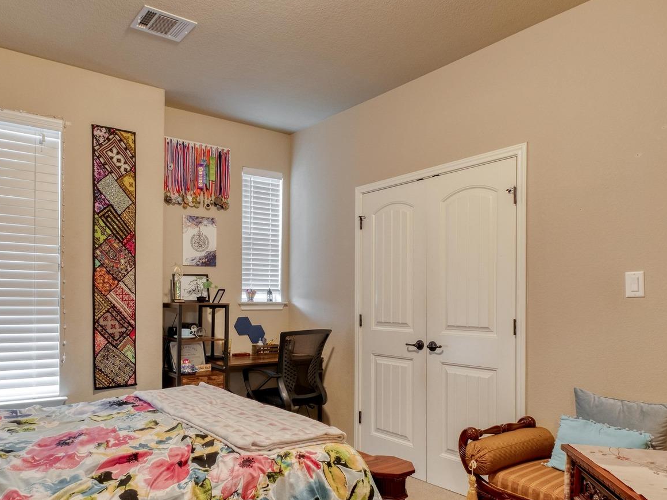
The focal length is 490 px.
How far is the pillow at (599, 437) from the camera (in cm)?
226.1
